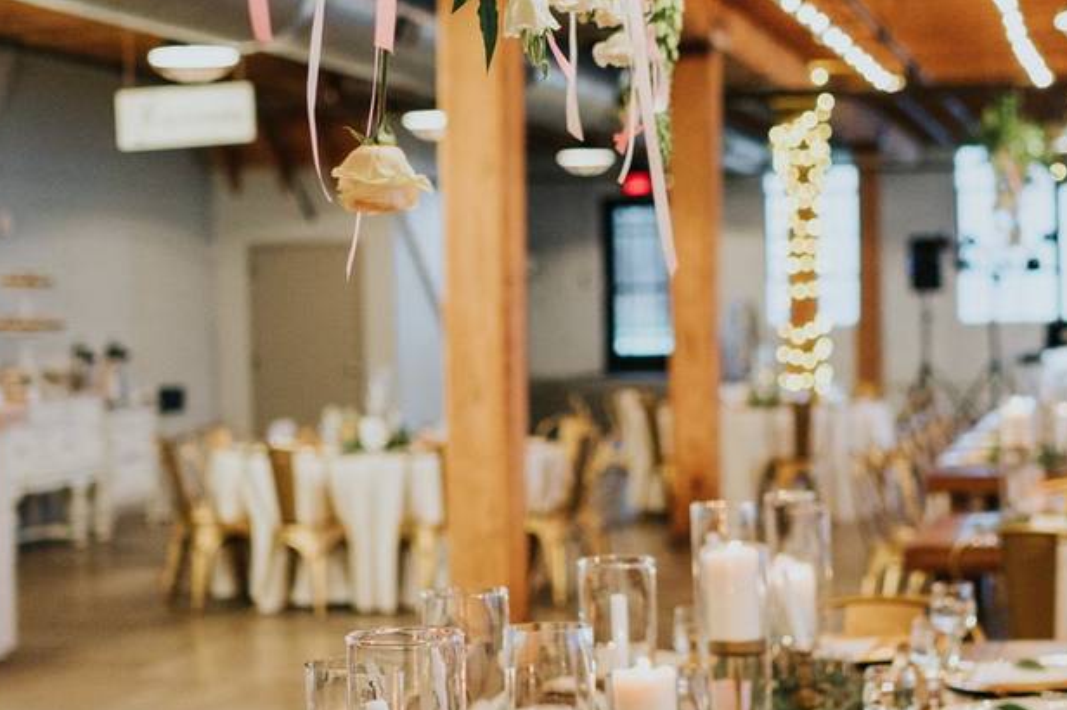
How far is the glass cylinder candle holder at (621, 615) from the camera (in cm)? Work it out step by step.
Endpoints: (606, 554), (606, 676)
Real size ≈ 20.4 cm
Apparent size = 676 - 554 = 122 px
Focal length ≈ 1930 px
Depth = focal length · real size / apparent size = 1930 · 20.4 / 122 = 322.7 cm
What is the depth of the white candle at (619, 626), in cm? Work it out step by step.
Endpoints: (618, 592), (621, 667)
Real size ≈ 12.5 cm
Apparent size = √((621 - 618)² + (667 - 592)²) = 75 px
Depth = focal length · real size / apparent size = 1930 · 12.5 / 75 = 321.7 cm
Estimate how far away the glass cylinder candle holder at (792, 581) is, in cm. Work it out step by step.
Endpoints: (794, 490), (802, 652)
Real size ≈ 33.7 cm
Apparent size = √((802 - 794)² + (652 - 490)²) = 162 px
Depth = focal length · real size / apparent size = 1930 · 33.7 / 162 = 401.5 cm
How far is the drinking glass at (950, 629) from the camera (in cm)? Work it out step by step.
Endpoints: (951, 581), (951, 668)
Real size ≈ 18.0 cm
Apparent size = 668 - 581 = 87 px
Depth = focal length · real size / apparent size = 1930 · 18.0 / 87 = 399.3 cm
